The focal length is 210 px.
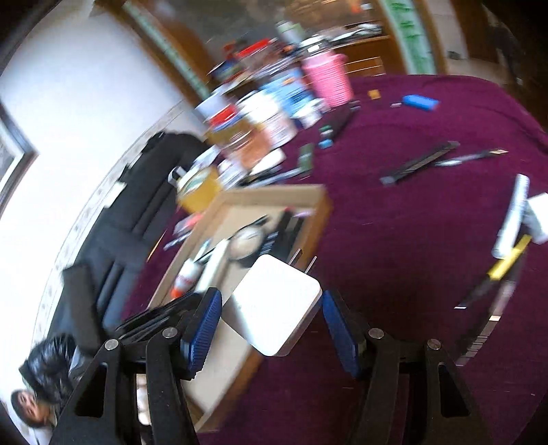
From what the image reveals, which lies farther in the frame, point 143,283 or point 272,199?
point 143,283

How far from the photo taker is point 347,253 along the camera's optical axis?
0.22 meters

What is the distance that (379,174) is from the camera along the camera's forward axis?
253 millimetres

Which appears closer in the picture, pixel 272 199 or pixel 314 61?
pixel 272 199

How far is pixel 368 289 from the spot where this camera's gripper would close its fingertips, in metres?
0.11

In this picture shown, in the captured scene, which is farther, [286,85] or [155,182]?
[155,182]

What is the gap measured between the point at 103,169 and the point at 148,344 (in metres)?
1.59

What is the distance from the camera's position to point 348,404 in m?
0.13

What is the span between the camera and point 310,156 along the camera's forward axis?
33.8 centimetres

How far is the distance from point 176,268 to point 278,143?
32.0 centimetres

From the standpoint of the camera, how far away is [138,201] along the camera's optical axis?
3.571 feet

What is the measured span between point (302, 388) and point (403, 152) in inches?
12.96

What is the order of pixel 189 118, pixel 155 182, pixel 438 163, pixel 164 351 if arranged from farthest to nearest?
pixel 189 118 → pixel 155 182 → pixel 438 163 → pixel 164 351

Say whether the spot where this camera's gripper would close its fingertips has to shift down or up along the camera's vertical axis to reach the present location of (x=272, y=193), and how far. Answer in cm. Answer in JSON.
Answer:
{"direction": "up", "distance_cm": 9.4}

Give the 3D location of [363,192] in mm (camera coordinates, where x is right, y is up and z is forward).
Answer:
(120, 56, 249)

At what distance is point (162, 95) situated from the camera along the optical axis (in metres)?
1.35

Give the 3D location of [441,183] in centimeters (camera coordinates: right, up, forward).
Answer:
(21.3, 6.6, 19.1)

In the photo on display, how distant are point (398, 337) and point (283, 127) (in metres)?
0.42

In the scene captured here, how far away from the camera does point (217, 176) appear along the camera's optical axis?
1.370ft

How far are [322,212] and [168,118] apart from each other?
5.904 feet

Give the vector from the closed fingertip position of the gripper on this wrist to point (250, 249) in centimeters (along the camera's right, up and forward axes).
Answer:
(-2.6, 2.0, 13.7)

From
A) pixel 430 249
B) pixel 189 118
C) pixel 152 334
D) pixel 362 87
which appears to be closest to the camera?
pixel 152 334

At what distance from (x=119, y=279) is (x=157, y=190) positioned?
59.9 centimetres

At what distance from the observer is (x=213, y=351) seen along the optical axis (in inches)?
8.60

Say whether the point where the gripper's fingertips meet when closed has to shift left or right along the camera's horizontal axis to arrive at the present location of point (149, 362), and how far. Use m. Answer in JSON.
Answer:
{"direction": "left", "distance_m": 0.044}

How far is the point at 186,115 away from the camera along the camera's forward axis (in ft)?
5.12

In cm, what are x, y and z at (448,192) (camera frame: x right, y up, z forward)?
(21.2, 5.2, 18.1)
